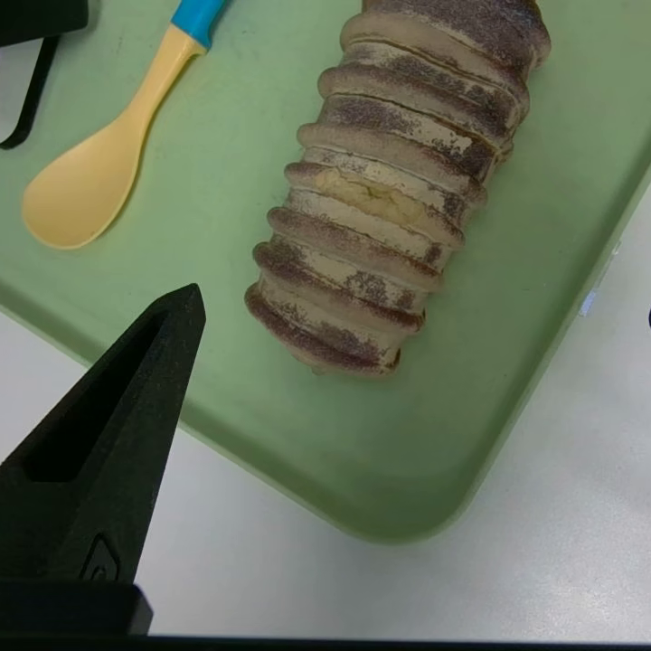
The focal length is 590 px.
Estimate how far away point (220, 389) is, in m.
0.23
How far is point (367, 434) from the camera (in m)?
0.22
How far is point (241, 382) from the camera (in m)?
0.23
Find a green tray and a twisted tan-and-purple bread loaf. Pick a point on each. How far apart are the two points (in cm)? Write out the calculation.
Green tray: pixel (375, 448), depth ~ 22.3 cm
Twisted tan-and-purple bread loaf: pixel (408, 136), depth ~ 18.5 cm
Offset across the image ~ 10.6 cm
Depth offset = 22.3 - 18.5 = 3.8 cm
Total distance = sqrt(offset across the image**2 + depth offset**2) = sqrt(10.6**2 + 3.8**2) = 11.3 cm
